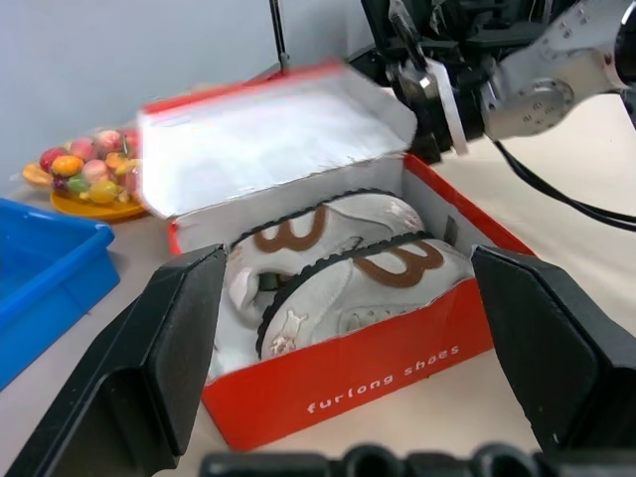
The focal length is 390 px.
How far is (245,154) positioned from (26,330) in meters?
0.209

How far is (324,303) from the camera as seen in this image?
235 mm

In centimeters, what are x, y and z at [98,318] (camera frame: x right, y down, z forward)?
(-17.8, 6.5, 31.7)

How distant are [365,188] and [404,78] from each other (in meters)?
0.101

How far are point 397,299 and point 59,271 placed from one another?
24.6 cm

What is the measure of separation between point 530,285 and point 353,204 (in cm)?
21.8

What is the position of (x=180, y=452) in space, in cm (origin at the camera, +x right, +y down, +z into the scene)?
(-2.4, 3.8, 6.9)

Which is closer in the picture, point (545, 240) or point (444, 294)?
point (444, 294)

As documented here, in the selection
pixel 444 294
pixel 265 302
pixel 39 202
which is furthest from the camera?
pixel 39 202

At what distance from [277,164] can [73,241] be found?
197 millimetres

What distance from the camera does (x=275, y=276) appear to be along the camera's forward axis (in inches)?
10.88

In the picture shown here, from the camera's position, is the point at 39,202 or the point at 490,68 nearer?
the point at 490,68

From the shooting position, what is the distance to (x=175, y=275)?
0.076 m

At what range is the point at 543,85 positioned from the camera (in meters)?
0.287

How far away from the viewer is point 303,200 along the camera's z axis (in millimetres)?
307

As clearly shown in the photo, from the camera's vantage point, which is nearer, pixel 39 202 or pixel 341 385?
pixel 341 385

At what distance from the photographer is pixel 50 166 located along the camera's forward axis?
1.449 ft

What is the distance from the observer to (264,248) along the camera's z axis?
283 millimetres

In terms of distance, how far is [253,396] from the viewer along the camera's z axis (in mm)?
193

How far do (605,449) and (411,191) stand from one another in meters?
0.271

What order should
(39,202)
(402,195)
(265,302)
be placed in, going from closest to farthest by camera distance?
(265,302), (402,195), (39,202)

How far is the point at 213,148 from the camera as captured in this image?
33.4 centimetres

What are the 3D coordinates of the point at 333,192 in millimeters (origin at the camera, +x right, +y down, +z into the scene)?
(13, -37, 312)
